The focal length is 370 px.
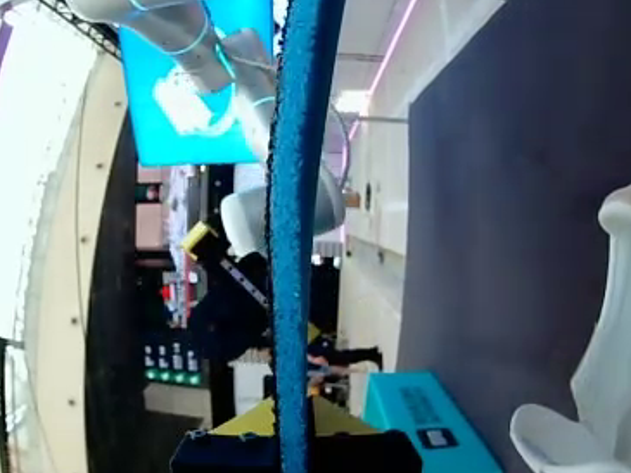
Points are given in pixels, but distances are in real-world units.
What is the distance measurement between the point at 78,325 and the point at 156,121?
4893 millimetres

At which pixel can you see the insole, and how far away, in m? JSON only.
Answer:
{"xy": [301, 182], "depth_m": 0.055}

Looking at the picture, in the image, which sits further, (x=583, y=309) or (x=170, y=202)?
(x=170, y=202)

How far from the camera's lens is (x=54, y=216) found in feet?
15.734

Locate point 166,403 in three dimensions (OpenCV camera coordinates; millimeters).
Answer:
(-3145, 3529, 6740)

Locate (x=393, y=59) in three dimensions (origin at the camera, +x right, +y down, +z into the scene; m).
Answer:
(0.997, -2.245, 4.178)

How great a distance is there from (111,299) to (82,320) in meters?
0.929

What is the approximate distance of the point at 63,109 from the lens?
4357mm

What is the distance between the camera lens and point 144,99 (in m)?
1.375

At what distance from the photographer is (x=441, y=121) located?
72.2cm

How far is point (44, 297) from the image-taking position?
4.625m

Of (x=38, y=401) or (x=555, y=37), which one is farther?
(x=38, y=401)

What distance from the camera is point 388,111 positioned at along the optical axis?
14.506ft

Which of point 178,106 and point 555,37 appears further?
point 178,106

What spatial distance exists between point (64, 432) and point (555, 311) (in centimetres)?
666.6

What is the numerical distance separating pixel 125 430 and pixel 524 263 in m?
7.735

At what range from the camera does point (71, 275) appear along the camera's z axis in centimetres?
486.7

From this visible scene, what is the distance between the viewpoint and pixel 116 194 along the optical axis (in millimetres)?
5726
